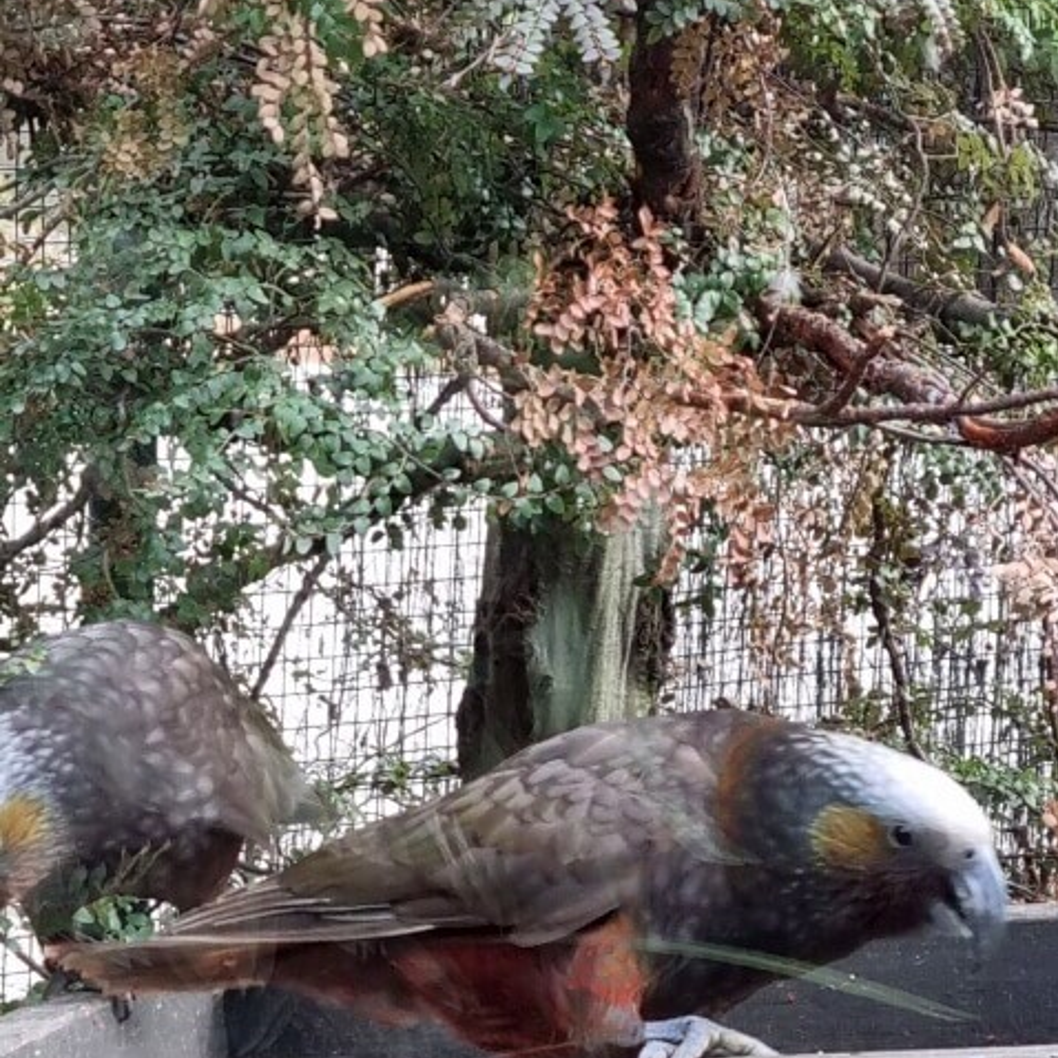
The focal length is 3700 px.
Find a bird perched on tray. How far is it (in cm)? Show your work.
Pixel: (600, 895)
Opposite edges: (71, 966), (988, 831)
Span in pixels = √((988 − 71)² + (966 − 831)²) = 927 px
Actual span ≈ 42.0 cm
Depth = focal length × actual span / span in pixels = 3700 × 42.0 / 927 = 167.6 cm
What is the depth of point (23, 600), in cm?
201.9
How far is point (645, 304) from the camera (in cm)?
194.1
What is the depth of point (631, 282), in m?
1.935
